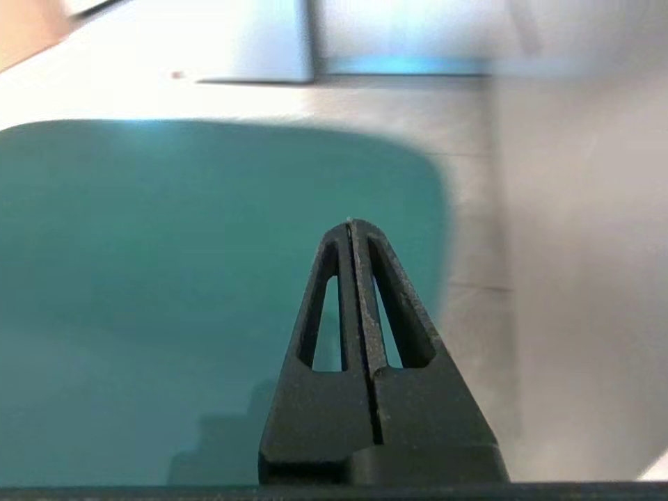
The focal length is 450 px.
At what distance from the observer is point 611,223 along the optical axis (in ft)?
1.508

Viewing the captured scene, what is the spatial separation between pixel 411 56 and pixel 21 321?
1964mm

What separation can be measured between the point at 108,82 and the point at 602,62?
2.305 m

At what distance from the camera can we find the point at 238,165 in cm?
32.2

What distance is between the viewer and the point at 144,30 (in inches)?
105.77

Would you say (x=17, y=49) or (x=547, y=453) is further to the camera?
(x=17, y=49)

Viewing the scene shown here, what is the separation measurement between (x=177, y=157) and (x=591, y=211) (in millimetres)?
459

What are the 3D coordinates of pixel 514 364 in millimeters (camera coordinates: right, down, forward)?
(359, 229, 901)

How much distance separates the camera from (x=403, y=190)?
0.293 metres

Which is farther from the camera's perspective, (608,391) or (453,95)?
(453,95)

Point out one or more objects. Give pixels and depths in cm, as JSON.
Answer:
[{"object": "teal seat", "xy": [113, 277], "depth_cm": 24.8}]

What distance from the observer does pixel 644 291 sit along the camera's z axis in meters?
0.373

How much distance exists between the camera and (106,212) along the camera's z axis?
0.291 metres

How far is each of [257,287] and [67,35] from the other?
11.118ft

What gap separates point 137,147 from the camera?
0.348 meters

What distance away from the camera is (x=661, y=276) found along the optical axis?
0.348 meters

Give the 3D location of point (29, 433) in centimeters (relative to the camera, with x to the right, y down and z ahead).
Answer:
(-13.5, 8.1, 18.8)

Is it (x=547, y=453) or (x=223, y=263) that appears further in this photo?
(x=547, y=453)
